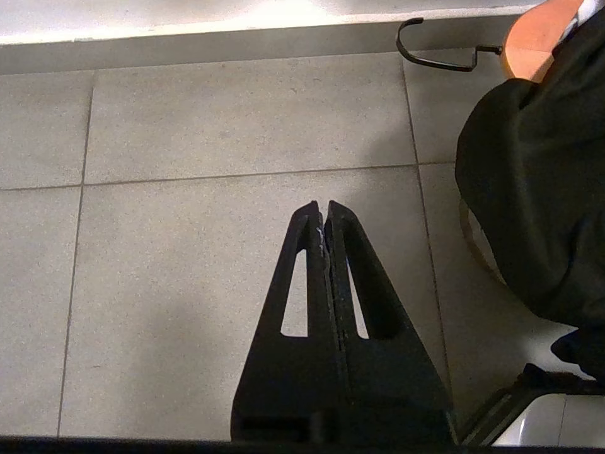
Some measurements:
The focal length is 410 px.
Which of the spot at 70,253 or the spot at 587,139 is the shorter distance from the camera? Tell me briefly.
The spot at 587,139 is the nearer one.
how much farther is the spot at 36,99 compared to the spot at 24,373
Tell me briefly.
Roughly 11.1 cm.
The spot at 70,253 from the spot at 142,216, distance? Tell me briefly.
Around 13.3 cm, point to point.
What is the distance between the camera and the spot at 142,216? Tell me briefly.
Depth: 69.0 cm.
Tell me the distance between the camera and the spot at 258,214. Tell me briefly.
I'd say 69.5 cm.
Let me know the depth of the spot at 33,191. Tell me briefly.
It's about 69.8 cm away.
